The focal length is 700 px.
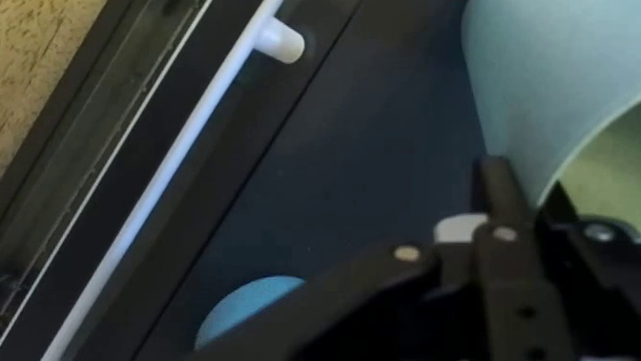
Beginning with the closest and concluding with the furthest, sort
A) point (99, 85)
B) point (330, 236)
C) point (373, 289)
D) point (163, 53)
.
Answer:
point (373, 289) < point (330, 236) < point (163, 53) < point (99, 85)

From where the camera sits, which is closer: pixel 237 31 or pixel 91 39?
pixel 237 31

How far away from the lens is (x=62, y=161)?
1.245ft

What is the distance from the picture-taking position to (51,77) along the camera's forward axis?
1.387 feet

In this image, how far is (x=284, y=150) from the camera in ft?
0.85

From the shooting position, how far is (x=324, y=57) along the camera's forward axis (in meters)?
0.25

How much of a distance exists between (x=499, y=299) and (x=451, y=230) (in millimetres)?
43

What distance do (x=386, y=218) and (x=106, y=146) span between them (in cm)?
15.2

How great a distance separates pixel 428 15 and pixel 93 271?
0.15 metres

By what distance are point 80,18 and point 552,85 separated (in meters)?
0.33

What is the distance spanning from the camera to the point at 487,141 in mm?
184

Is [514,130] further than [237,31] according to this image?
No

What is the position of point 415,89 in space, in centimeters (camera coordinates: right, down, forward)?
(3.8, -3.6, 27.2)

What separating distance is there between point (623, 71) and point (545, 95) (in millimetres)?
22

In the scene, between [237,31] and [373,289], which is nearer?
[373,289]

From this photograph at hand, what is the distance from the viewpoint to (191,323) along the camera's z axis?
0.28m

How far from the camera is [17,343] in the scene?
26.0 centimetres

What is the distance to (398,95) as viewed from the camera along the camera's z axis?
0.884 ft

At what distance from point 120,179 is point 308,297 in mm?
151

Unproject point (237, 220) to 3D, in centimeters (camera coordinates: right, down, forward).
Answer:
(-3.0, 1.4, 26.5)

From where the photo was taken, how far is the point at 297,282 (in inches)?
11.30

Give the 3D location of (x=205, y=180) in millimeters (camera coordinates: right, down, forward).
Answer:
(-43, -1, 272)

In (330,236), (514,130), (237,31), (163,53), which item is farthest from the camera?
(163,53)
